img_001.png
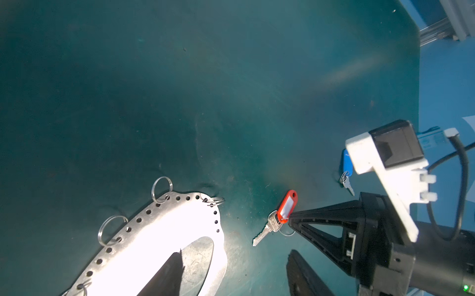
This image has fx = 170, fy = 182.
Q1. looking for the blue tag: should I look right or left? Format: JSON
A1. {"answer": "right"}

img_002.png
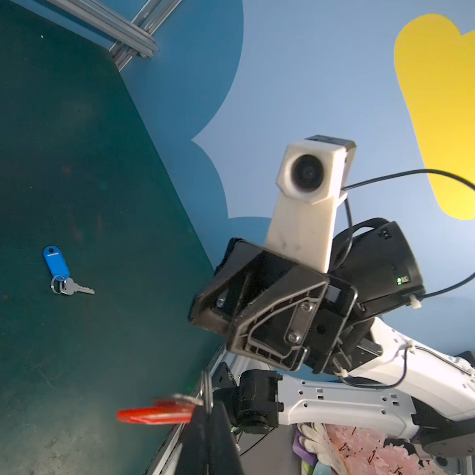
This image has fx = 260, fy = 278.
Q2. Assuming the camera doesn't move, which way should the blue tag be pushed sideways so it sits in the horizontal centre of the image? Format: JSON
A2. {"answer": "right"}

